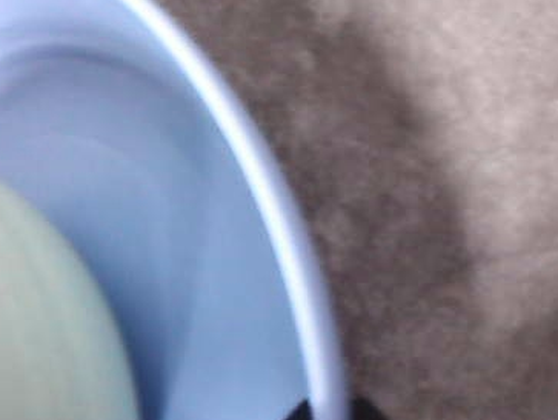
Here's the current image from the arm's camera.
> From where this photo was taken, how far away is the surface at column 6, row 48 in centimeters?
Around 16.9 cm
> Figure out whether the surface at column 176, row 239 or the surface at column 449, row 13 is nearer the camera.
The surface at column 449, row 13
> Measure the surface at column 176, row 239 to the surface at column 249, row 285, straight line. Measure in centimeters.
Around 2.2 cm
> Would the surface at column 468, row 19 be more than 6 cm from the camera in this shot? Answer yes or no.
Yes
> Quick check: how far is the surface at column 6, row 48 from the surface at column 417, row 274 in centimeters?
Around 10.9 cm
